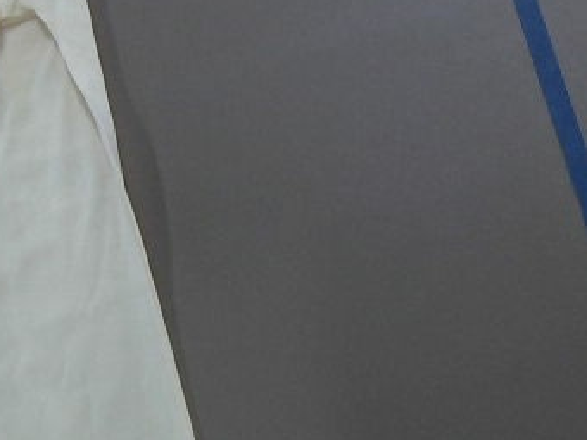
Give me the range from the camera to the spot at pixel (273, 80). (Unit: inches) Somewhere near 14.2 in.
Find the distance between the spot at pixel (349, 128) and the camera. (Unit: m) Roughly 0.344 m.
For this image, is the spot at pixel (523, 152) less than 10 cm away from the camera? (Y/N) N
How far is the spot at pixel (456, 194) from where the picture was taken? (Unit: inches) 12.7 in from the camera.
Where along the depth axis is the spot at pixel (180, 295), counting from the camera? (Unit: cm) Somewhere near 34.5 cm.
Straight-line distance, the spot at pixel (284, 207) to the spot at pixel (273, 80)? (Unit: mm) My estimate is 60 mm.
